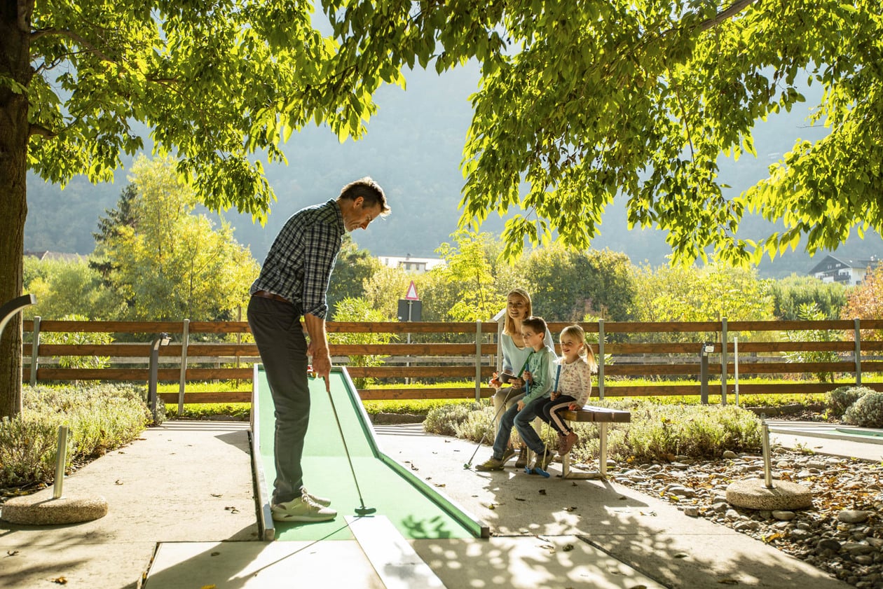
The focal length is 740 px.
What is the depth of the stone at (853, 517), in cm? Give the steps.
Endpoints: (837, 516), (868, 517)
True size: about 18.1 cm
Apparent size = sqrt((868 - 837)^2 + (517 - 516)^2) = 31 px
Distance = focal length * true size / apparent size = 740 * 18.1 / 31 = 432.1 cm
